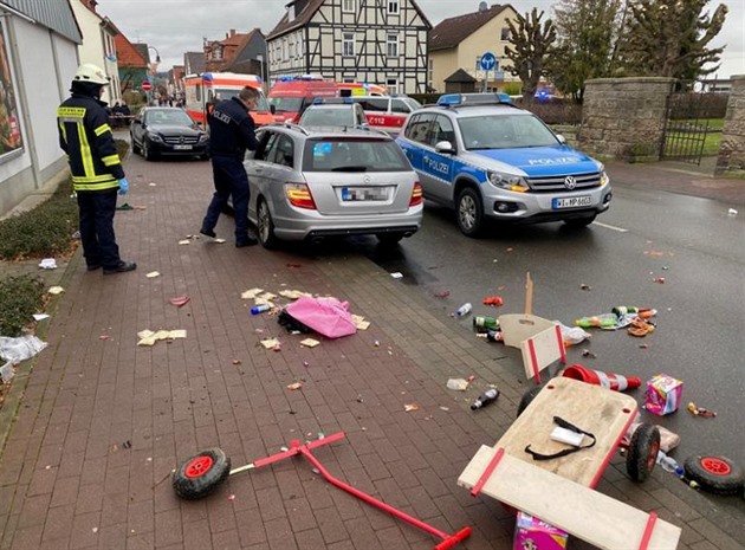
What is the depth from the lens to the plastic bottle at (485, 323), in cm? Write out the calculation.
Edge pixels: (472, 323), (498, 323)
Physical span across the view ~ 24.1 cm
Apparent span = 498 - 472 = 26 px
Focal length ~ 610 px
Distance from the camera = focal length * physical span / apparent span = 610 * 24.1 / 26 = 565.4 cm
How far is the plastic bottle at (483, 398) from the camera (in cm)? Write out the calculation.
Edge pixels: (471, 409), (498, 389)
Physical span across the view ~ 22.8 cm
Apparent span = sqrt((498 - 471)**2 + (409 - 389)**2) = 34 px
Distance from the camera = focal length * physical span / apparent span = 610 * 22.8 / 34 = 409.1 cm
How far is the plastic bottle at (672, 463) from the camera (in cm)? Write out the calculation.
Edge pixels: (657, 456), (684, 474)
Physical span across the view ~ 19.4 cm
Apparent span = sqrt((684 - 657)**2 + (474 - 456)**2) = 32 px
Distance from the camera = focal length * physical span / apparent span = 610 * 19.4 / 32 = 369.8 cm
